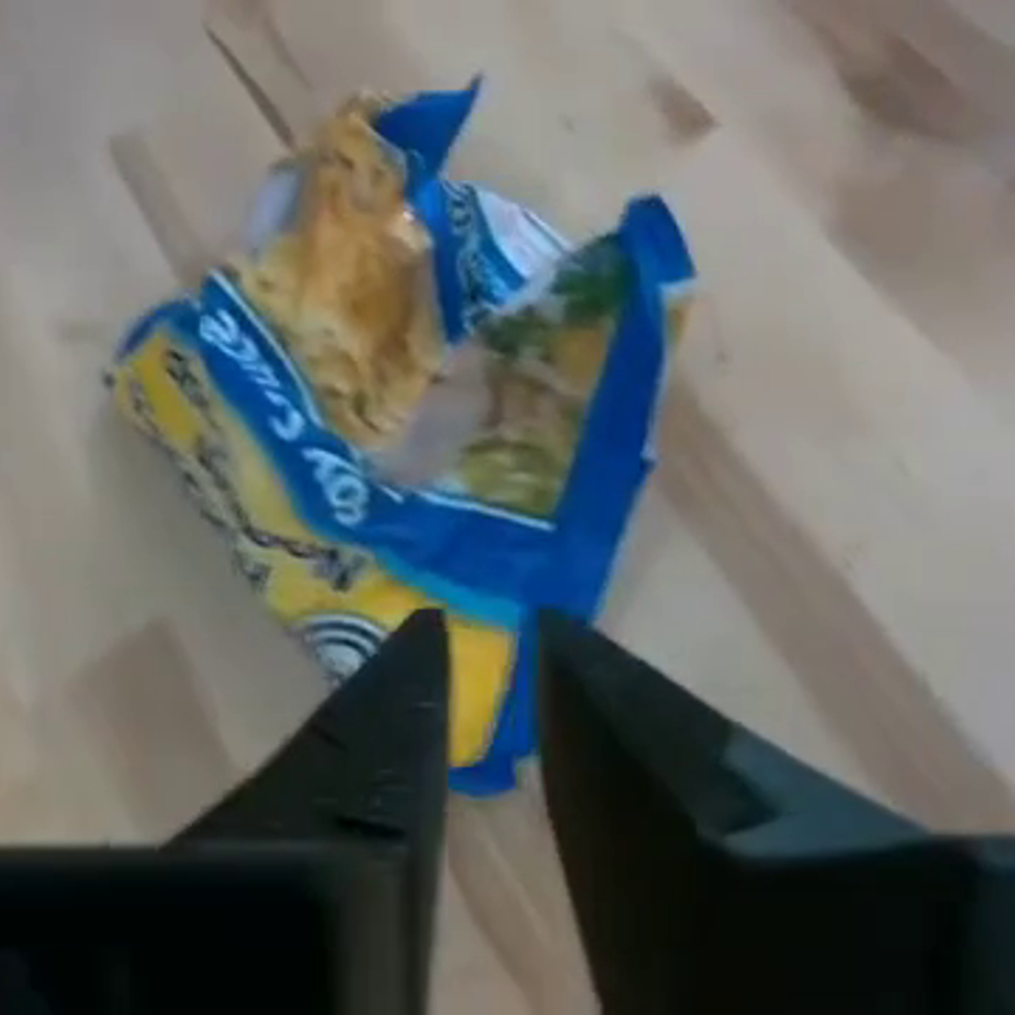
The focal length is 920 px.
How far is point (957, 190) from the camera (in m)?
0.20
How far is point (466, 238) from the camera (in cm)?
17.8
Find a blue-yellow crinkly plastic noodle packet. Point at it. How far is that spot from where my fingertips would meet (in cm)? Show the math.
Where the fingertips would meet: at (514, 669), depth ≈ 10.9 cm
Blue-yellow crinkly plastic noodle packet: at (404, 294), depth ≈ 16.8 cm
Forward = object depth - fingertip depth = 16.8 - 10.9 = 5.9 cm
Right of the fingertips ≈ -1.4 cm
Down from the fingertips ≈ -5.8 cm
Total distance = √(forward² + right² + down²) = √(5.9² + (-1.4)² + (-5.8)²) = 8.4 cm
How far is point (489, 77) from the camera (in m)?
0.23
